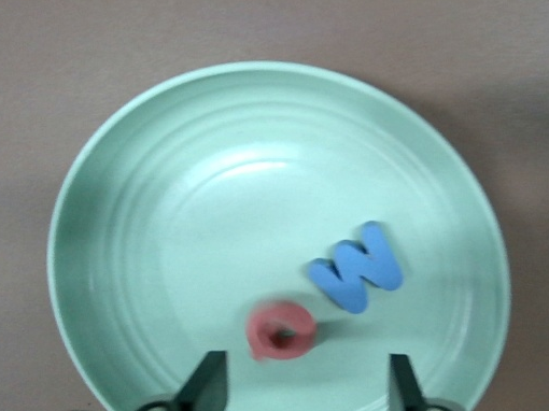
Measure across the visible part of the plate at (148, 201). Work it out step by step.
Actual size ≈ 19.7 cm
Edge pixels: (47, 271), (508, 271)
Size in the image = 508 - 47 = 461 px
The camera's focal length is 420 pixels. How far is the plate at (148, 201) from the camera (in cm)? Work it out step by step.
Depth = focal length * actual size / size in the image = 420 * 19.7 / 461 = 17.9 cm
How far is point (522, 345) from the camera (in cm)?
20.2
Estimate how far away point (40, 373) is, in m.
0.23
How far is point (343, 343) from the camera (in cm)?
20.5
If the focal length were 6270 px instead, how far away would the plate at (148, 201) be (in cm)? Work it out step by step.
Depth = focal length * actual size / size in the image = 6270 * 19.7 / 461 = 267.9 cm
